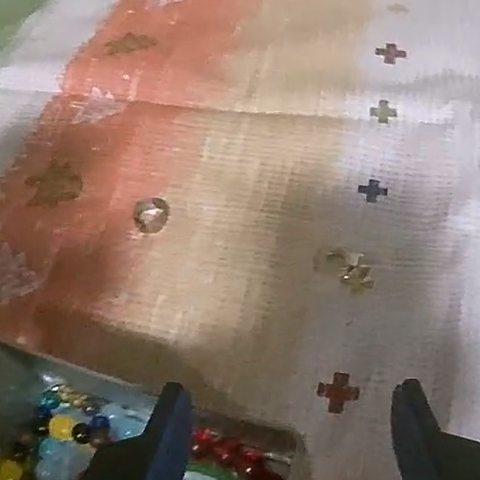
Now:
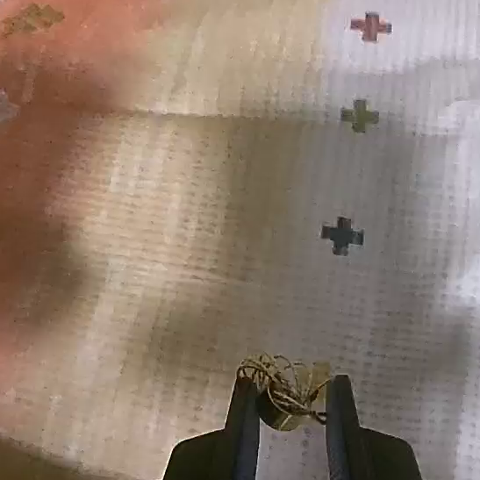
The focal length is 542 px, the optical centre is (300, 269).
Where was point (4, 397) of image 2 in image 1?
[118, 299]
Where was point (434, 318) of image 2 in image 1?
[439, 241]
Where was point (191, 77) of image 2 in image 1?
[260, 87]
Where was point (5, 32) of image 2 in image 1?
[109, 51]
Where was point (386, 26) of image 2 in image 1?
[402, 53]
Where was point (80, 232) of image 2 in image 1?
[180, 189]
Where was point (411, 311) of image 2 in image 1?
[422, 236]
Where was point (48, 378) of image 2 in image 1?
[155, 285]
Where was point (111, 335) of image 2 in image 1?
[205, 254]
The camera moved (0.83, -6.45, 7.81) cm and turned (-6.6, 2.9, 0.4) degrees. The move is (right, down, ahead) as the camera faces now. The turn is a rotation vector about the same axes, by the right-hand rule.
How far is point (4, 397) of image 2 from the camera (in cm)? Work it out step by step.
In image 1: (118, 299)
Lens distortion: too large to triangulate
Depth by eye ≈ 18.5 cm
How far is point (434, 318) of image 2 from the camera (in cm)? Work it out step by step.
In image 1: (439, 241)
Lens distortion: small
With the camera's turn undone = (439, 241) rotated by (6.6, -2.9, -0.4) degrees = (411, 178)
Parallax in y = 178 - 318 = -140 px
Pixels from centre = 178 - 269 = -91 px
Depth = (focal length × move down - pixels from centre × move ahead) / parallax = (542 × (-6.45) - (-91) × 7.81) / (-140) = (-3495.9 - (-710.71)) / (-140) = -2785.19 / (-140) = 19.9 cm
